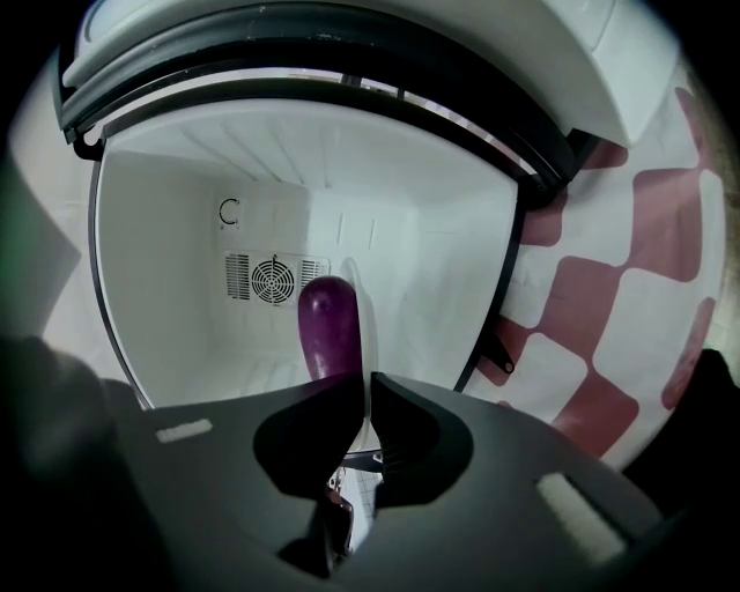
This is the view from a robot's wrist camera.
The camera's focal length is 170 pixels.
Distance from camera to the purple eggplant at (326,325): does it exceed 0.06m?
a) Yes b) No
-> a
please estimate depth for point (389,140)
a) 0.232m b) 0.122m
-> b
Give the range difference of point (341,229) relative to point (493,280).
a) 0.142m b) 0.257m
-> a
depth of point (412,216)
a) 0.313m b) 0.175m
-> a
Tell me the distance between the camera and point (391,261).
a) 0.110m b) 0.063m c) 0.339m d) 0.193m
-> c
which is deeper point (374,171) or point (328,259)
a) point (328,259) b) point (374,171)
-> a
Using depth, how far is the purple eggplant at (326,325) from point (374,171)?
a) 0.335m b) 0.586m c) 0.192m
-> c
